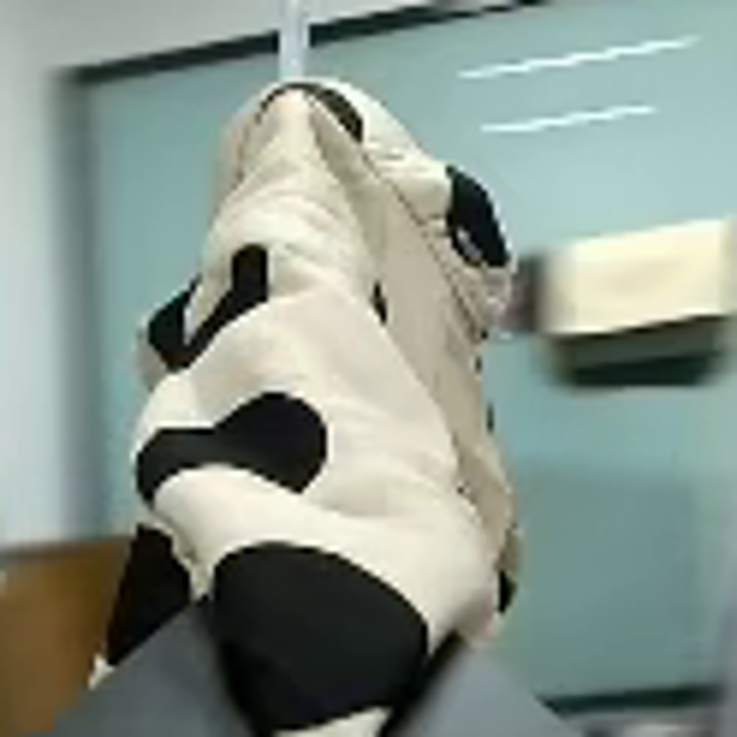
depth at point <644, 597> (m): 4.30
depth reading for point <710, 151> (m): 3.93
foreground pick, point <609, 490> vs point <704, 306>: point <704, 306>
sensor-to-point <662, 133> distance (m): 3.96
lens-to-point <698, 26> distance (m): 3.93
